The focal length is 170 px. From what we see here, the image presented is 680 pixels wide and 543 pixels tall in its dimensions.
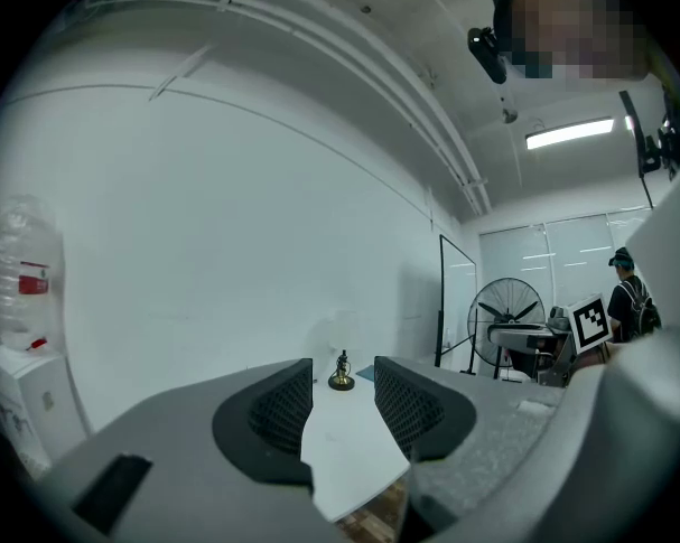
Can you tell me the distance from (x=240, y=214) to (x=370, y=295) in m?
0.874

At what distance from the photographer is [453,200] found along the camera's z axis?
8.365ft

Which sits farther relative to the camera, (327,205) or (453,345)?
(453,345)

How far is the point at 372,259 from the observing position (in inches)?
45.02

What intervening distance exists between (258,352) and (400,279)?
109.9 centimetres

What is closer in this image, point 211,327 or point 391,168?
point 211,327

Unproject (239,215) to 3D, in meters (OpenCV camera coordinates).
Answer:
(-0.457, -0.253, 0.687)

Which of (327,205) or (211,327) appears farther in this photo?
(327,205)

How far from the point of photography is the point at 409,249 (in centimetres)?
143.5

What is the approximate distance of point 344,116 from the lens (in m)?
1.170

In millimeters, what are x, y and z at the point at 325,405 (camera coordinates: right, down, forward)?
(-63, 542, 576)

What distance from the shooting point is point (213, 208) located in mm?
622

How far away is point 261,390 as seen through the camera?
65 mm

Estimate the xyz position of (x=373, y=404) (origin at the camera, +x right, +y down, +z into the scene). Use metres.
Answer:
(0.136, 0.562, 0.594)

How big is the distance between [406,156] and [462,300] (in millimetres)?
1740

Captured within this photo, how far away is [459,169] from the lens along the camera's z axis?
1.590 meters

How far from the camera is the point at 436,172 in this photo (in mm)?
2219

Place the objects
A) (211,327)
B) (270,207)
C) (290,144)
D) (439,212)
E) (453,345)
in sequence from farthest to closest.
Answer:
(439,212), (453,345), (290,144), (270,207), (211,327)

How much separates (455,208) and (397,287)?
2.385 metres

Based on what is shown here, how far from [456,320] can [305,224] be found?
1.435 meters

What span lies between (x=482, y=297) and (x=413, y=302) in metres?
0.644

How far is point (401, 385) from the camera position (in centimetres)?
7.8

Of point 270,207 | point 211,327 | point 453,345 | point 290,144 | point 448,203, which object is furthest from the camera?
point 448,203
